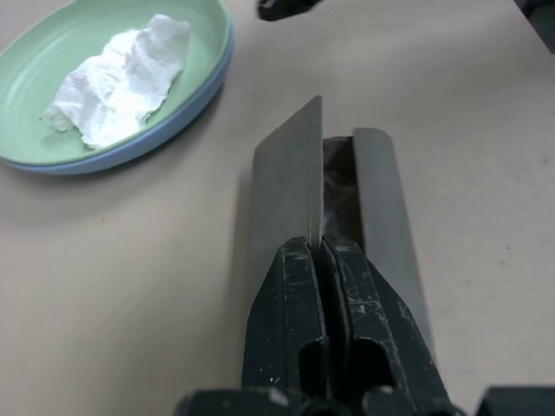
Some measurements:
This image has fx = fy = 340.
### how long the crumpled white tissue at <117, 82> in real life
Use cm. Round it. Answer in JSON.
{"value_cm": 10}

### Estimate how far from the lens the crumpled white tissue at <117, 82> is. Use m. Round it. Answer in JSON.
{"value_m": 0.23}

